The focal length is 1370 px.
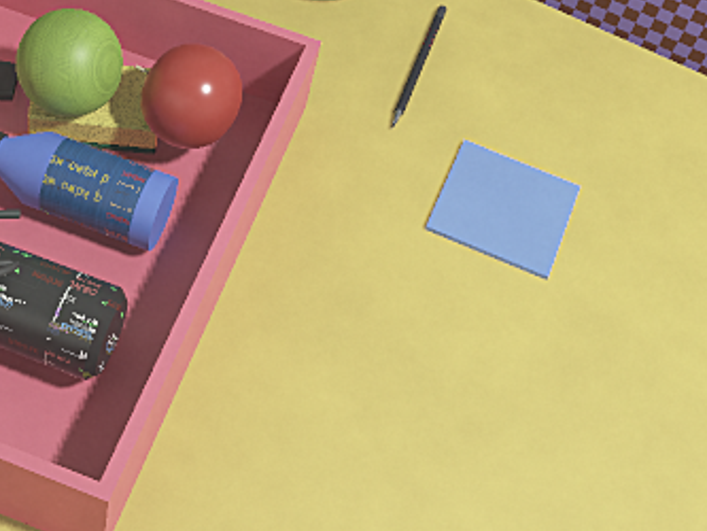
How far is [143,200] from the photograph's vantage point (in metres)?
0.922

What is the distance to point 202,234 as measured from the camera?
0.980m

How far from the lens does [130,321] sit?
0.927 meters

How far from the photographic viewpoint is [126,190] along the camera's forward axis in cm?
92.3

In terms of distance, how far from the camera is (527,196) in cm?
105.6

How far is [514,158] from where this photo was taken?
1.082 meters

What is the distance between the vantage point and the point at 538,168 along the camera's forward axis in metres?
1.080

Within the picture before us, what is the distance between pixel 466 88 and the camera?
1.116 m

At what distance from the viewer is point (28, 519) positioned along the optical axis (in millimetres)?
828

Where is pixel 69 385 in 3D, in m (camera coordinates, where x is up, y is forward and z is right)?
(-0.079, 0.891, -0.186)

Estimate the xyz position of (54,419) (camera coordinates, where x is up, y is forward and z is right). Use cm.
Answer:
(-9.9, 87.5, -19.2)
